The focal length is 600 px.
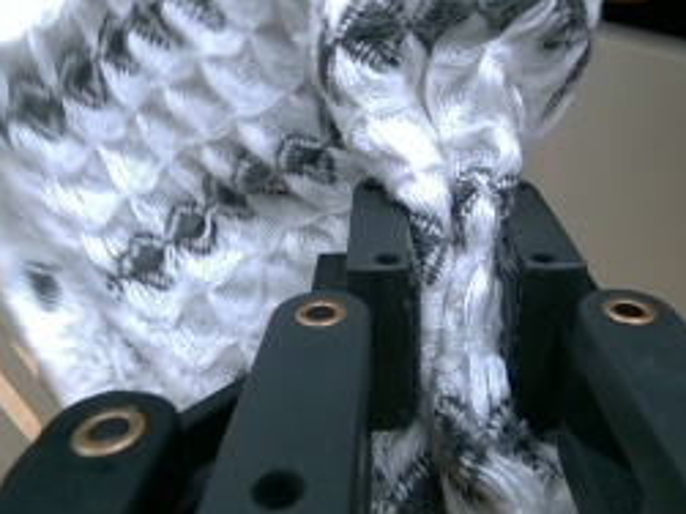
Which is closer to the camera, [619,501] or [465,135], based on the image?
[619,501]

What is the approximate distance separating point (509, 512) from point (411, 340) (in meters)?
0.026

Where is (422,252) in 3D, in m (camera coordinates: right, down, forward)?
(0.012, -0.001, 0.088)

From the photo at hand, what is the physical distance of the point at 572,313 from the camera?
0.077 meters

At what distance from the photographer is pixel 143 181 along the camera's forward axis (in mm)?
125

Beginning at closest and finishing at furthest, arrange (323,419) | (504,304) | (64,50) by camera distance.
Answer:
(323,419) → (504,304) → (64,50)

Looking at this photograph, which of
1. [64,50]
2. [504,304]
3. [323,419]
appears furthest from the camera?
[64,50]

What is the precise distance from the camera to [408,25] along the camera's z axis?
0.288 feet

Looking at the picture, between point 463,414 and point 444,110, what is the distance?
4.5cm

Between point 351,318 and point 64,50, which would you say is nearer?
point 351,318

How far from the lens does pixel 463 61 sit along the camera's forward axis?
8.9cm

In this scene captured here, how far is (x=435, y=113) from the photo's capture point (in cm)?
9.0

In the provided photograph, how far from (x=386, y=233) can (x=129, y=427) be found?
0.137 feet

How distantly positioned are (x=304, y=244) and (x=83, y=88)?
50 mm

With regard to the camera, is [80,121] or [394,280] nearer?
[394,280]

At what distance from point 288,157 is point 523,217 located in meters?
0.044

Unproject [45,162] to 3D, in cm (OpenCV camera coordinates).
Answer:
(-5.8, -1.9, 12.2)

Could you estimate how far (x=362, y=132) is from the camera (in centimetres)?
9.0

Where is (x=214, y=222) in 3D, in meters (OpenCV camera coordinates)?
(-0.026, -0.007, 0.125)

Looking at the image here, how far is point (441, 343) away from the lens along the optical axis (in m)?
0.086

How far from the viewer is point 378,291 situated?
0.080 metres

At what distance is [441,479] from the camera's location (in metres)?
0.085

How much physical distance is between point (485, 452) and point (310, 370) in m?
0.031
